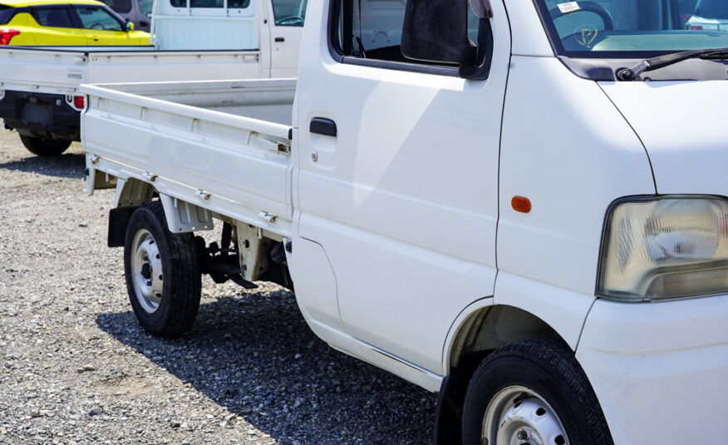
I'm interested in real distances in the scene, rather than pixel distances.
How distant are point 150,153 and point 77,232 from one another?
315 centimetres

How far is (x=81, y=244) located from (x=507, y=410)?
17.0 feet

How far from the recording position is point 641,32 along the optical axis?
3.13m

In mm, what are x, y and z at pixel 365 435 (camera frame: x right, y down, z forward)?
(6, 949, 4070)

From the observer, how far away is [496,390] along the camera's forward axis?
303cm

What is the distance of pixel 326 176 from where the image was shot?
3686 millimetres

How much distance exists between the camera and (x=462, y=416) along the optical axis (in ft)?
10.8

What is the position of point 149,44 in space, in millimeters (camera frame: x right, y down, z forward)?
(-2850, -2360, 12102)

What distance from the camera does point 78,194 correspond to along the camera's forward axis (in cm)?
931

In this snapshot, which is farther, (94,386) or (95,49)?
(95,49)

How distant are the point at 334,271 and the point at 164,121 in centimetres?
168

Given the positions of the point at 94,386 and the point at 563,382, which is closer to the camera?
the point at 563,382

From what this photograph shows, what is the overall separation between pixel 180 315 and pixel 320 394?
1.09 m

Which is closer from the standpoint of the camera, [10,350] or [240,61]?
[10,350]

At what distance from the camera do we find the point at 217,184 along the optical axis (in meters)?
4.46

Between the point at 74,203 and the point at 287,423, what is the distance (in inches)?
215

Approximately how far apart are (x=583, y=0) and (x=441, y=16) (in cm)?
49

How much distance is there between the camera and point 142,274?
5.34 metres

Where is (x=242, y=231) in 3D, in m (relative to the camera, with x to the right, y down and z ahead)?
(-0.63, 0.05, 4.73)

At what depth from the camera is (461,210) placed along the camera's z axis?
3092 mm

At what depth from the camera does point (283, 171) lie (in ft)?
12.9

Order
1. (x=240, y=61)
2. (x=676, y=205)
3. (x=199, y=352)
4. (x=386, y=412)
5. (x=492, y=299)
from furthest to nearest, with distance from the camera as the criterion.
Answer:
(x=240, y=61), (x=199, y=352), (x=386, y=412), (x=492, y=299), (x=676, y=205)

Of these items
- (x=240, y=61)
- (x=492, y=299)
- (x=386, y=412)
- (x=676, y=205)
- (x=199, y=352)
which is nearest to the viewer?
(x=676, y=205)
